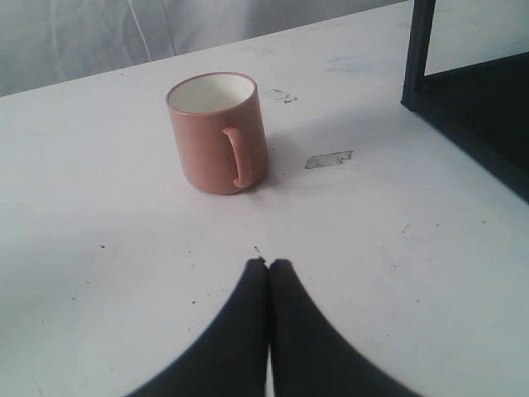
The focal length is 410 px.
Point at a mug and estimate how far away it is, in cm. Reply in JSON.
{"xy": [217, 132], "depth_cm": 33.4}
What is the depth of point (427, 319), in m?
0.260
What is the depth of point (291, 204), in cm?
36.1
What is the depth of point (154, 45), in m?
0.756
